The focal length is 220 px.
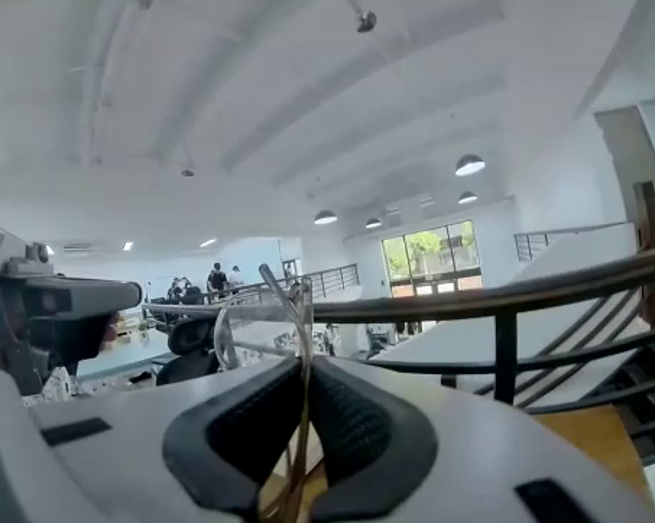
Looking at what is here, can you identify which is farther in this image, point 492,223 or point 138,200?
point 492,223

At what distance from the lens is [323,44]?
6.252ft

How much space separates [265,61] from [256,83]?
36.8 centimetres

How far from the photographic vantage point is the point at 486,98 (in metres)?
2.931

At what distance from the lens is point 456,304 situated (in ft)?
1.830

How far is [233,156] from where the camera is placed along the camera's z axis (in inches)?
152.27

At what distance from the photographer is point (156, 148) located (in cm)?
278.1

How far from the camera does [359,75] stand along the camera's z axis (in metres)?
2.507

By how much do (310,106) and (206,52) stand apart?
1786 millimetres

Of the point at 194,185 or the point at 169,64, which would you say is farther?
the point at 194,185

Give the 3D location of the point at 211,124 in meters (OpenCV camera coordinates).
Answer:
(-1.815, -2.160, 2.812)

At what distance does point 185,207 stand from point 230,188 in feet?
3.664

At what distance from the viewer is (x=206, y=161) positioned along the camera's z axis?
12.240 feet

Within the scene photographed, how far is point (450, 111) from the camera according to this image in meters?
3.313

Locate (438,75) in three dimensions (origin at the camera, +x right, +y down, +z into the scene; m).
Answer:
(1.788, -2.831, 2.557)

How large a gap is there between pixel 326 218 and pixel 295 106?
233.9 centimetres

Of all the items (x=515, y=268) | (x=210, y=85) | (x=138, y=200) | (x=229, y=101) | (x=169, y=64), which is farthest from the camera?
(x=515, y=268)

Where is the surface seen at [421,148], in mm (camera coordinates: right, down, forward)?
(2217, -2594, 4523)

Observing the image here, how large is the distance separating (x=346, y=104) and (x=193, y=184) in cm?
349.7

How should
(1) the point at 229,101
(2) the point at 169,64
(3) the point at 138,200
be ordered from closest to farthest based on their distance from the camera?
(2) the point at 169,64
(1) the point at 229,101
(3) the point at 138,200

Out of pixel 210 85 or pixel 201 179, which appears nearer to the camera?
pixel 210 85

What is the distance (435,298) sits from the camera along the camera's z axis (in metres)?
0.599

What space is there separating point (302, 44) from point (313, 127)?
1715 millimetres
